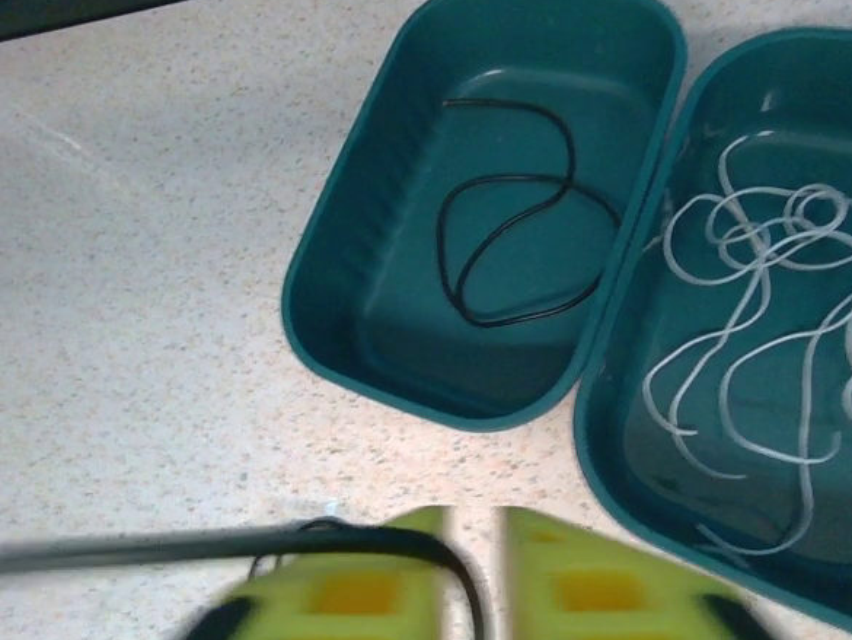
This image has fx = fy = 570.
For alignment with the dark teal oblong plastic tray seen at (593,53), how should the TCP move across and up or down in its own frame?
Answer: 0.072 metres right, then 0.068 metres up
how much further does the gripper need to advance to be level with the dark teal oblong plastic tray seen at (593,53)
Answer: 0.307 metres
